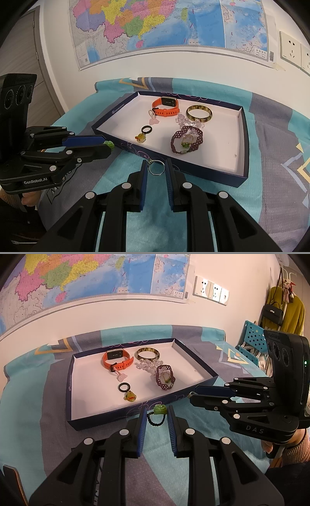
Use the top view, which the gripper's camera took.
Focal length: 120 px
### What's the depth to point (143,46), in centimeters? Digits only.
32.8

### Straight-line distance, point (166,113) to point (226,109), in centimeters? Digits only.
14.5

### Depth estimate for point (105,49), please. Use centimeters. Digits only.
39.7

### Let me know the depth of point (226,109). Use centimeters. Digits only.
24.4

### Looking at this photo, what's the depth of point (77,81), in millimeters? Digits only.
666

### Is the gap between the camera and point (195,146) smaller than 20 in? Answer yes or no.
yes

